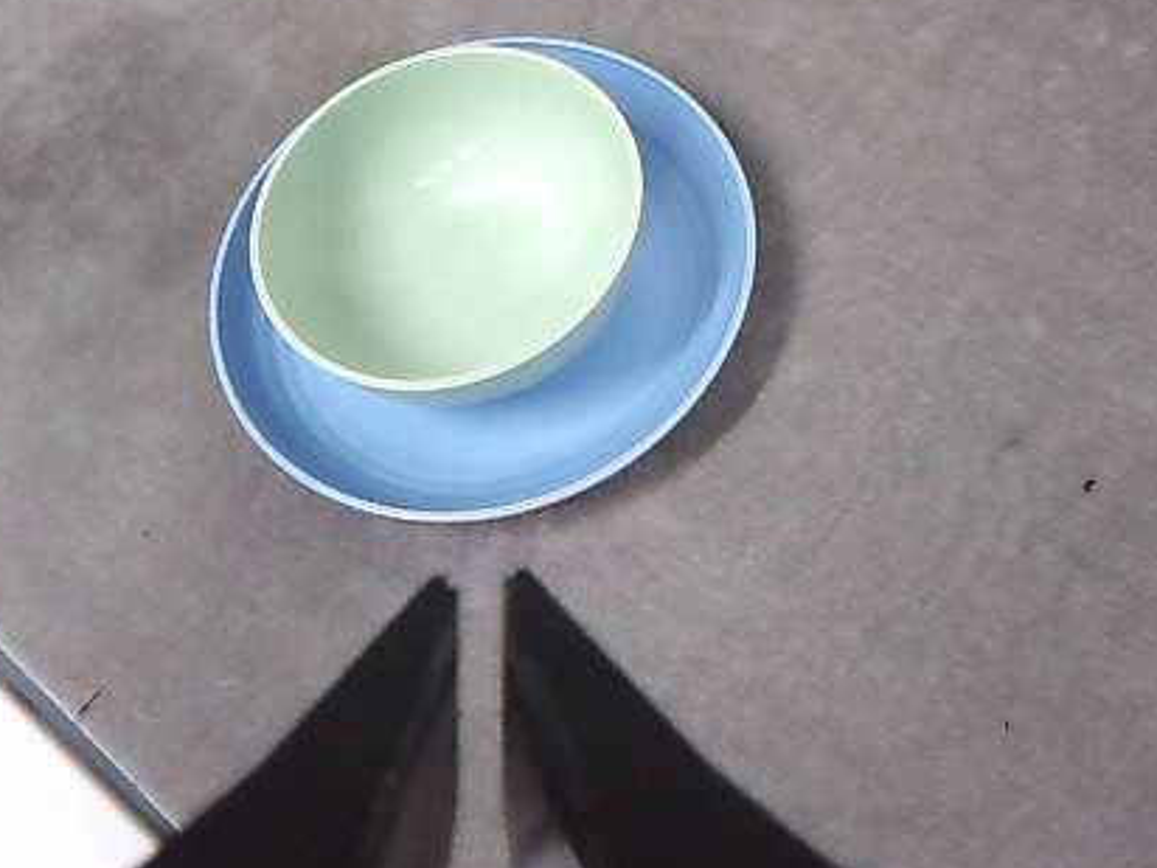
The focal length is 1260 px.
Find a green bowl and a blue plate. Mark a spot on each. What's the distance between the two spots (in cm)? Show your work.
Green bowl: pixel (447, 212), depth ~ 48.1 cm
Blue plate: pixel (386, 456), depth ~ 44.5 cm
Gap in the image plane ~ 9.2 cm
Depth gap = 48.1 - 44.5 = 3.6 cm
Distance = sqrt(gap in the image plane**2 + depth gap**2) = sqrt(9.2**2 + 3.6**2) = 9.9 cm
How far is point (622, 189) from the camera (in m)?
0.425
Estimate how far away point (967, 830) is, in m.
0.351
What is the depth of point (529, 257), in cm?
46.5
